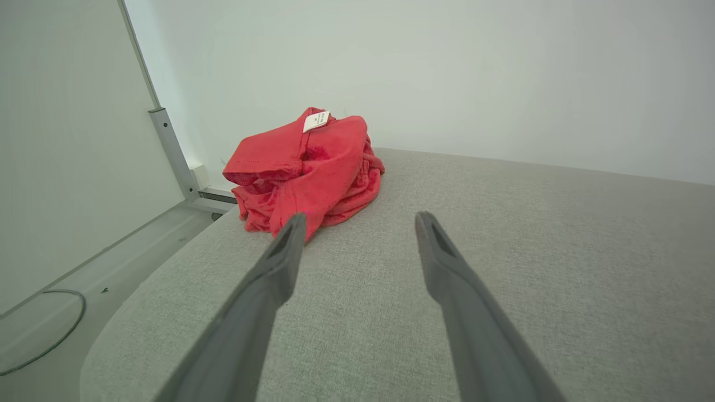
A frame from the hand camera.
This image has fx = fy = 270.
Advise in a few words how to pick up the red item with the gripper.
pinch a raised fold gently
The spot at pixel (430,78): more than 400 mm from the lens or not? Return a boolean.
True
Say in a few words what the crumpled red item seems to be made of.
soft fabric
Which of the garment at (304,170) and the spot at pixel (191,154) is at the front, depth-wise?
The garment at (304,170), I think.
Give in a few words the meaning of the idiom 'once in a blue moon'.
very rarely
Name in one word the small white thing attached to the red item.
label
